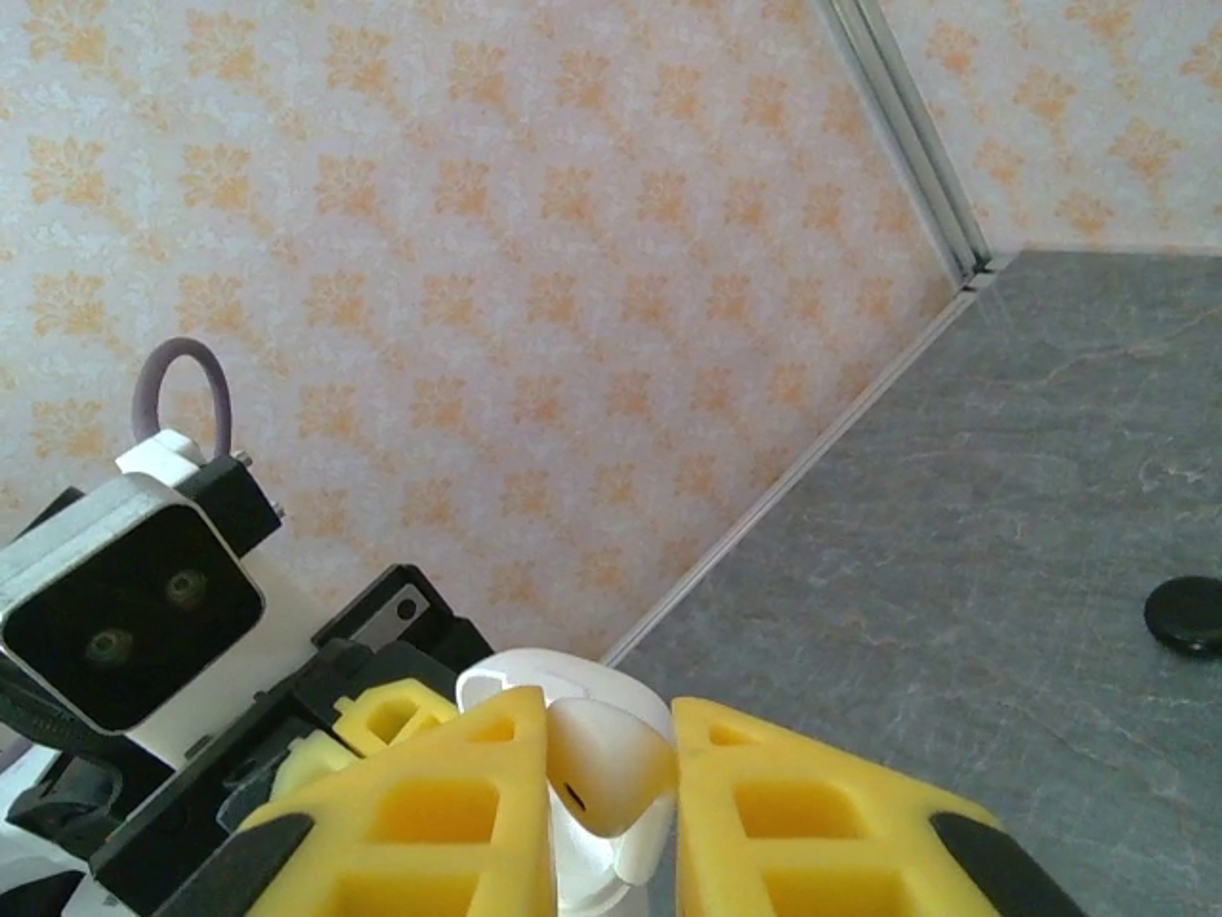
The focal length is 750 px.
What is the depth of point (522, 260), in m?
0.675
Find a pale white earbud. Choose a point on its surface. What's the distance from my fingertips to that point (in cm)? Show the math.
Where the fingertips would meet: pixel (621, 733), depth ≈ 9.3 cm
Pale white earbud: pixel (613, 765), depth ≈ 9.0 cm
Ahead = object depth − fingertip depth = 9.0 − 9.3 = -0.3 cm
Right of the fingertips ≈ -0.1 cm
Down from the fingertips ≈ 0.3 cm
Straight-line distance = √(ahead² + right² + down²) = √((-0.3)² + (-0.1)² + 0.3²) = 0.4 cm
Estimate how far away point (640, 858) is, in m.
0.113
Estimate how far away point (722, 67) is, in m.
0.699
